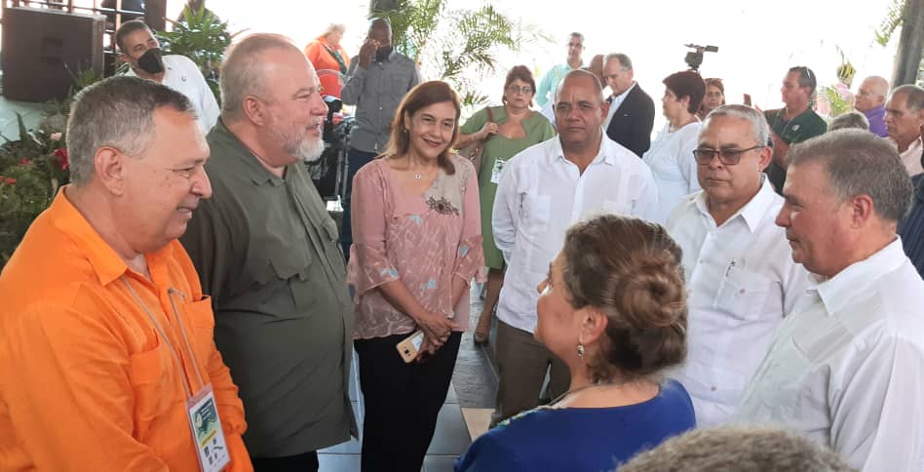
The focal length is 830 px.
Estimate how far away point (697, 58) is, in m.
6.668
